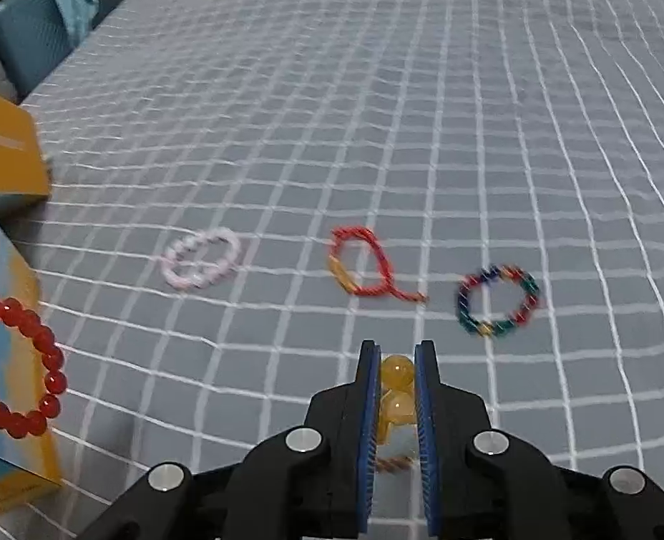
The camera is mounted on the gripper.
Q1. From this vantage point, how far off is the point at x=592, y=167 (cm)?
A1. Close to 40.1 centimetres.

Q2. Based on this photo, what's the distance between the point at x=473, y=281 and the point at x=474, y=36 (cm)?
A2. Estimated: 51.5 centimetres.

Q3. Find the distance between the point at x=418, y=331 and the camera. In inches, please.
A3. Somewhere near 12.0 inches.

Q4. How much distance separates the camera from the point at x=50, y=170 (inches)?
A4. It's about 21.5 inches away.

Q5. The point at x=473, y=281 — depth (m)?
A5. 0.323 metres from the camera.

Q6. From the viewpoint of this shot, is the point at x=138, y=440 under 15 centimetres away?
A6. no

